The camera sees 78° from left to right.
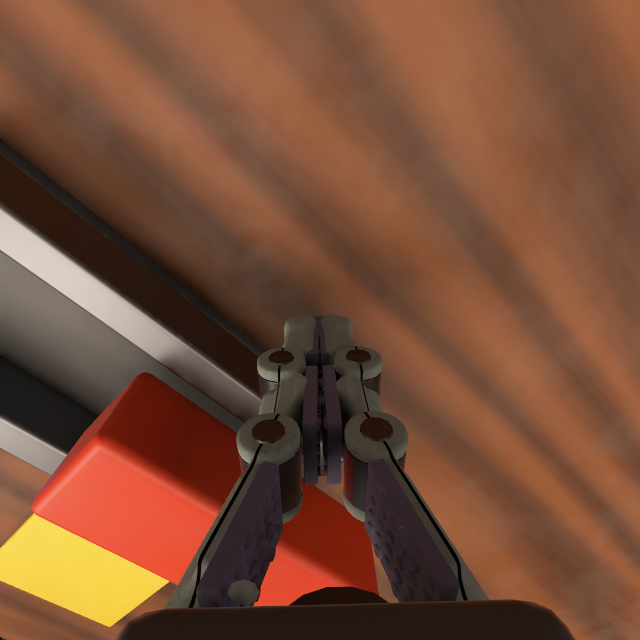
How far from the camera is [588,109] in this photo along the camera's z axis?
0.152 meters

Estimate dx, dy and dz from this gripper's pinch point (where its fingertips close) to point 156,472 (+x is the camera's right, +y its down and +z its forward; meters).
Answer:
(-0.051, 0.033, -0.015)

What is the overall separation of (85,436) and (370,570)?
12.6cm

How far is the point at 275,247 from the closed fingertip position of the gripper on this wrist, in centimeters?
6.2

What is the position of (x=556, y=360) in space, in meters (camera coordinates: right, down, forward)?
(0.122, 0.021, 0.202)

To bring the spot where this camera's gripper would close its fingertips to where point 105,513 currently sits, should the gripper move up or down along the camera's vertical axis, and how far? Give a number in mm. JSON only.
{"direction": "down", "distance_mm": 48}

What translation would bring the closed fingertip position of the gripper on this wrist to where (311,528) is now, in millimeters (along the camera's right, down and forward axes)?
(-3, 68, 18)

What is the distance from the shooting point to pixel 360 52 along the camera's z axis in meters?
0.143

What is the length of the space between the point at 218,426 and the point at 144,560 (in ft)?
0.169

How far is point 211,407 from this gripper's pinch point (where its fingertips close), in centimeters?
8.5

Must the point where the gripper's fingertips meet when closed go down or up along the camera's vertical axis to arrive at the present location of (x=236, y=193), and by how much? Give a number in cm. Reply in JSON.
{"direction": "up", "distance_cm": 6.8}

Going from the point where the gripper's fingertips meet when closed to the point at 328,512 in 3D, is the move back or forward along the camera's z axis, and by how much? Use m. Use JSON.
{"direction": "forward", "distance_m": 0.033}

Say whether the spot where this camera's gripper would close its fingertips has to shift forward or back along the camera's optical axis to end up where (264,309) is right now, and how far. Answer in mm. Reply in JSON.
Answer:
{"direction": "forward", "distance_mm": 47}

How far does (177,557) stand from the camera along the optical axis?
14.0 cm

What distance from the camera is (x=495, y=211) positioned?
0.553 ft

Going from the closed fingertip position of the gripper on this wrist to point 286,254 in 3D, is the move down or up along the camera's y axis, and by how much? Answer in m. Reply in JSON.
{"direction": "up", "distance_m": 0.045}

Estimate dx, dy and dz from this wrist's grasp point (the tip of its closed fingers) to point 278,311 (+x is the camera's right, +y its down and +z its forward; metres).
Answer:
(-0.019, -0.019, 0.047)

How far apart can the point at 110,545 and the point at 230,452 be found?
0.049 meters

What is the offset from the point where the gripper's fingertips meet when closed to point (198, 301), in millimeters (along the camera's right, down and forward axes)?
(-55, -24, 38)

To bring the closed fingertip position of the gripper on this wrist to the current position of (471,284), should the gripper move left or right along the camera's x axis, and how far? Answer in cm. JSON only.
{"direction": "right", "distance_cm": 7.1}
